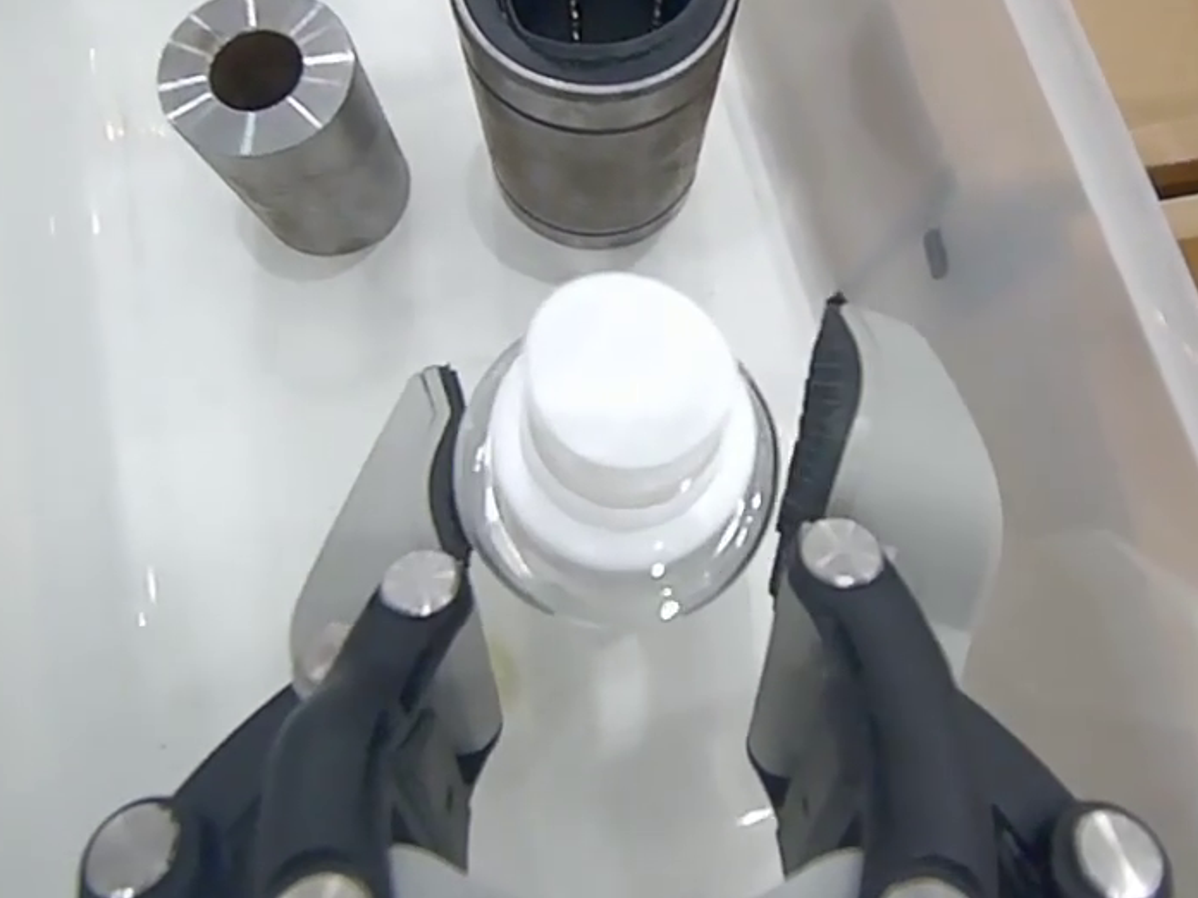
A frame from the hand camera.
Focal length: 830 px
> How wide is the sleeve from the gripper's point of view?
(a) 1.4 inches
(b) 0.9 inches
(a) 1.4 inches
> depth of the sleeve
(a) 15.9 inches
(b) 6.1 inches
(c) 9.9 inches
(b) 6.1 inches
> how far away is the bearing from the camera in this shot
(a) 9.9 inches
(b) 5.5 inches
(b) 5.5 inches
